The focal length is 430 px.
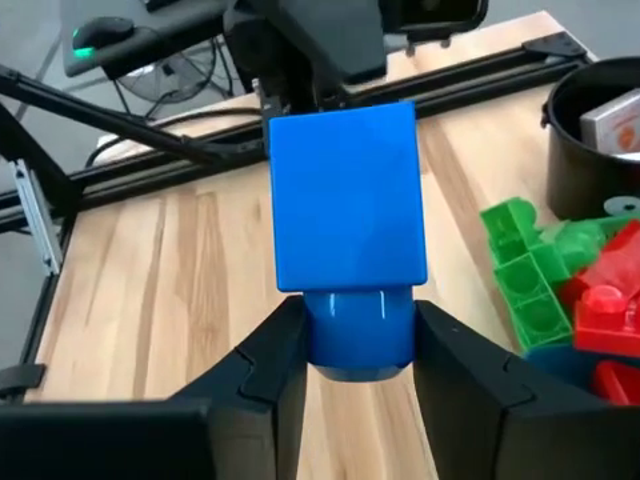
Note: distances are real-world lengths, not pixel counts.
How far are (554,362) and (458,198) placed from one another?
22.9 cm

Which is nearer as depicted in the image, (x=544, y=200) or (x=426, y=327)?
(x=426, y=327)

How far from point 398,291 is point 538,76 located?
598 mm

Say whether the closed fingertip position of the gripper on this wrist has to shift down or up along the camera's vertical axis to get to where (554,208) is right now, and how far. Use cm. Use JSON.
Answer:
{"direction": "up", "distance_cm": 5.2}

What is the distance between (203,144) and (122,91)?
2.32m

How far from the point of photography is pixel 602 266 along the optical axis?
0.33 metres

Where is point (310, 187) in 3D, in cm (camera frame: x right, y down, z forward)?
(-0.2, -1.1, 9.4)

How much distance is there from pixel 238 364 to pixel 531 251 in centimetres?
31.4

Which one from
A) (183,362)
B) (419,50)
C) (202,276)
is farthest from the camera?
(419,50)

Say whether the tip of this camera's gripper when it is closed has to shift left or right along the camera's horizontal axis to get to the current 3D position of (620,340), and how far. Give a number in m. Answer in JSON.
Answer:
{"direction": "right", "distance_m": 0.189}

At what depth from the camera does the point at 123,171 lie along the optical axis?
2.135 ft

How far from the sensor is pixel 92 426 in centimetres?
3.4

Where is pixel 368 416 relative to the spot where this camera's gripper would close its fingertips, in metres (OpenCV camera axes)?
(0.032, 0.134, 0.263)

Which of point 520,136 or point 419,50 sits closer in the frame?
point 520,136

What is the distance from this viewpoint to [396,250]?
92 millimetres

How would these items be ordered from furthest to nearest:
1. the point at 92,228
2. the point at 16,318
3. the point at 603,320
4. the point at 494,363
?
the point at 16,318, the point at 92,228, the point at 603,320, the point at 494,363

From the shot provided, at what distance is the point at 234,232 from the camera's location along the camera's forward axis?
1.784 feet

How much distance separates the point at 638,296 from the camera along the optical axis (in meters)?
0.31

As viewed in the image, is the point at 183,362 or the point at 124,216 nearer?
the point at 183,362

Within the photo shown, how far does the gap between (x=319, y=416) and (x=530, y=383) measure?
34.7cm

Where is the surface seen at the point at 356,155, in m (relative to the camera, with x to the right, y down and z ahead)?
(0.008, -0.018, 0.093)

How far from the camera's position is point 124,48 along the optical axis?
0.81 metres

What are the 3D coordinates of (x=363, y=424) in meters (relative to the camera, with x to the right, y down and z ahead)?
(0.037, 0.158, 0.370)

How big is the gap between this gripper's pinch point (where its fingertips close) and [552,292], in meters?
0.27

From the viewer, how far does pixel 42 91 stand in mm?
501

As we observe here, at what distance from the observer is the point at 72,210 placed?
0.63 meters

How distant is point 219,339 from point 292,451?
1.299 ft
